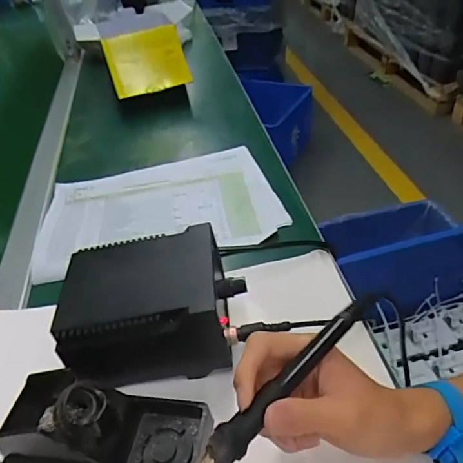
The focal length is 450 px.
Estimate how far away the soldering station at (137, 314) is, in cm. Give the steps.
Edge pixels: (60, 293), (245, 292)
True size ≈ 17.6 cm
Size in the image = √((245 − 60)² + (293 − 292)²) = 185 px
Depth = focal length × true size ÷ size in the image = 450 × 17.6 ÷ 185 = 42.8 cm
